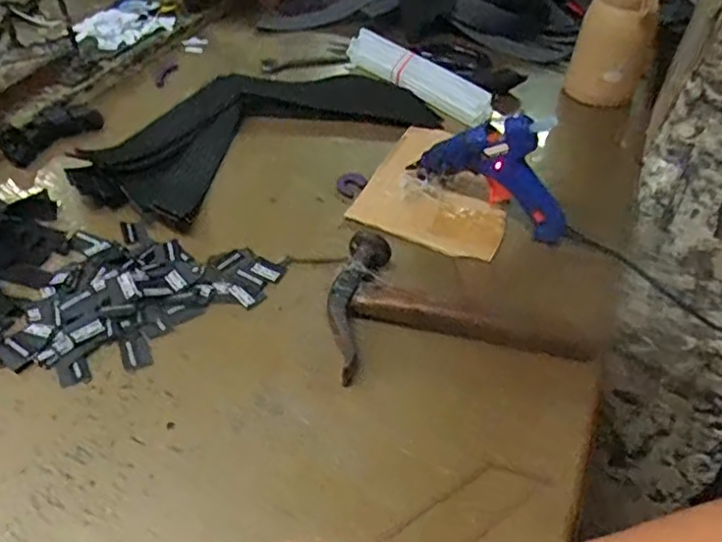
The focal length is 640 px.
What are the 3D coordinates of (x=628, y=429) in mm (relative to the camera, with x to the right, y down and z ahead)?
(316, 188, 757)

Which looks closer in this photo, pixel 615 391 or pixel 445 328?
pixel 445 328

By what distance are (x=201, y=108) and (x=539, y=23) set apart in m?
0.471

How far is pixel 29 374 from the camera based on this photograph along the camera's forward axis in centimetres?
40.9

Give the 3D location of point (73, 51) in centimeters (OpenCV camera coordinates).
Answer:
(-29.3, -22.3, 64.4)

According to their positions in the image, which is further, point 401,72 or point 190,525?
point 401,72

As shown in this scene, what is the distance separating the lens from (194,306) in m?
0.458

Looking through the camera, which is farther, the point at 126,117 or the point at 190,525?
the point at 126,117

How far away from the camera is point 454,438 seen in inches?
15.60

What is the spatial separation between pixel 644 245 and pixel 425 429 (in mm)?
371

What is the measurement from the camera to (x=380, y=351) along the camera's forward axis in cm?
43.7

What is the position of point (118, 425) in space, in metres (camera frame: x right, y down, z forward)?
(-0.148, 0.094, 0.387)

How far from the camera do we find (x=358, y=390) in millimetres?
417

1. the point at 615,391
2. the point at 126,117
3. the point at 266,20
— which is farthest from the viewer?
the point at 266,20

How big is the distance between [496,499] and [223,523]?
0.157 meters

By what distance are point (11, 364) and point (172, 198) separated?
7.27 inches

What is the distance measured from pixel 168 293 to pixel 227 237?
0.264 ft

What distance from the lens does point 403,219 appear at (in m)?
0.544

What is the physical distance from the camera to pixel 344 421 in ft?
1.314

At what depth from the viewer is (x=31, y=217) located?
1.655ft

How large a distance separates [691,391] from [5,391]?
64.4cm

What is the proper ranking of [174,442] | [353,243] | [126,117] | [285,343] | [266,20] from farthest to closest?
[266,20] > [126,117] > [353,243] > [285,343] > [174,442]

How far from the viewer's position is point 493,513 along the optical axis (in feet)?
1.202
